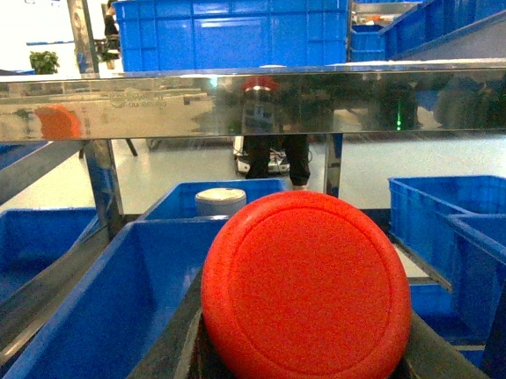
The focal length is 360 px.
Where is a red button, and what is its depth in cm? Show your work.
Position in the image: (305, 282)
Opposite edges: (201, 284), (408, 284)
Apparent size = 408 - 201 = 207 px
Actual size ≈ 3.9 cm
Depth = focal length × actual size / apparent size = 360 × 3.9 / 207 = 6.8 cm
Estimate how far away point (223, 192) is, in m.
1.013
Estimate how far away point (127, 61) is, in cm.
64.4
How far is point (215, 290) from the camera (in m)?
0.064
